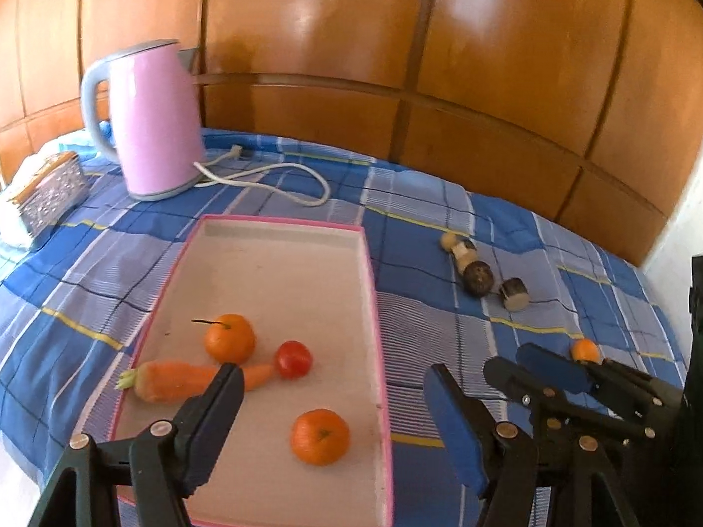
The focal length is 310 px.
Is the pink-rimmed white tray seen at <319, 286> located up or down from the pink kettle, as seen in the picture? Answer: down
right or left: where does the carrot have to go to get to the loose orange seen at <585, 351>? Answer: right
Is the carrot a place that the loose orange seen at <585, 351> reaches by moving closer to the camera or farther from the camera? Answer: closer
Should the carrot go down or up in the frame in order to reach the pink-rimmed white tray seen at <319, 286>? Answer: up
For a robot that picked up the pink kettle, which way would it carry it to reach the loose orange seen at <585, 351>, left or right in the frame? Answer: right
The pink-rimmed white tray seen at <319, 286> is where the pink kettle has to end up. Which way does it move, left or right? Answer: right
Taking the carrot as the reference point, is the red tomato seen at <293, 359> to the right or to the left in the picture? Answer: right
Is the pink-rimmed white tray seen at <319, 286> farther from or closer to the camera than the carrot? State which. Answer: farther
